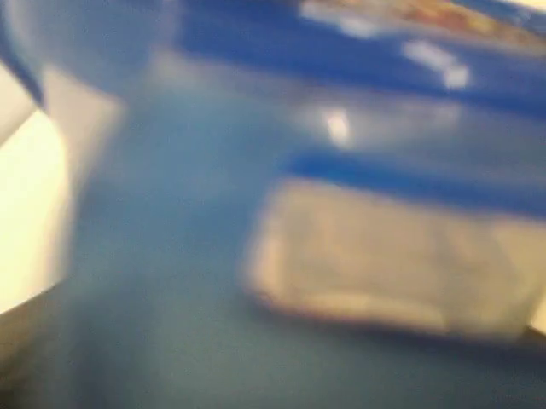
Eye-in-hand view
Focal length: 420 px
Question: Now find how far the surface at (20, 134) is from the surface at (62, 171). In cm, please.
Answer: Looks like 16.7 cm.

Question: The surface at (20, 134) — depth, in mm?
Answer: Roughly 532 mm from the viewpoint.

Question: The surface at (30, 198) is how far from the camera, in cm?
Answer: Approximately 39.4 cm.

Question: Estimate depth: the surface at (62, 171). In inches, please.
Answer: Roughly 16.4 in.

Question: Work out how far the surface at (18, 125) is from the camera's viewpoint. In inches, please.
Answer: That's 22.0 in.

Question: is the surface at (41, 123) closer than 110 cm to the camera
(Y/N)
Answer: Y

